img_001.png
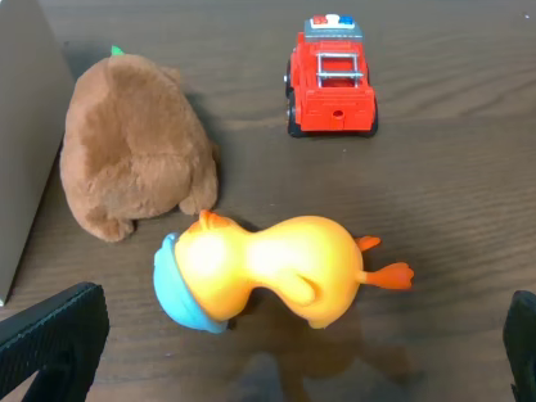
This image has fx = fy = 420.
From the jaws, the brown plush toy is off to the left as seen in the photo.
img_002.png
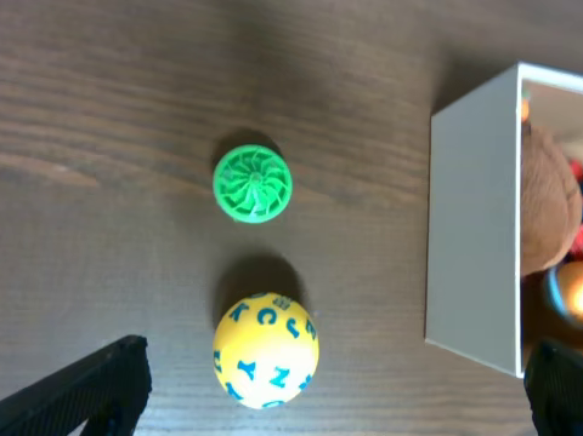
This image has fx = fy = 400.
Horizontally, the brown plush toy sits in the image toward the right.
